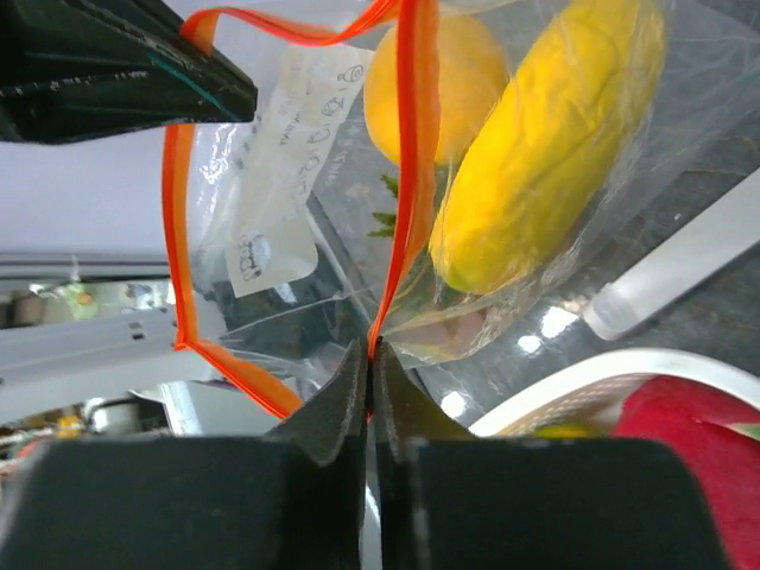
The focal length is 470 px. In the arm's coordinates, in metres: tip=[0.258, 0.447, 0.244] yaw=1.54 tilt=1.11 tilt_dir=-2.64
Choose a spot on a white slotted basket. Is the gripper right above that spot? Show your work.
White slotted basket: at (589, 391)
Spot straight below the gripper: (602, 321)
Gap right in the picture ≈ 0.009 m, after correcting for the viewing angle (in raw pixels, the point is left of the landing spot)
Gap up in the picture ≈ -0.035 m
Picture right, in the arm's axes = (cos(yaw), sin(yaw)) = (cos(1.54), sin(1.54)) = (0.031, 1.000)
Picture up, in the arm's axes = (-sin(yaw), cos(yaw)) = (-1.000, 0.031)
Move = gap right × picture right + gap up × picture up = 0.009 × (0.031, 1.000) + (-0.035) × (-1.000, 0.031) = (0.035, 0.008) m
Target = tip + move = (0.258, 0.447) + (0.035, 0.008) = (0.293, 0.455) m
Length of the move = √(0.035² + 0.008²) = 0.036 m
Lined up (within 0.02 m)? 0.036 ≥ 0.02, so no
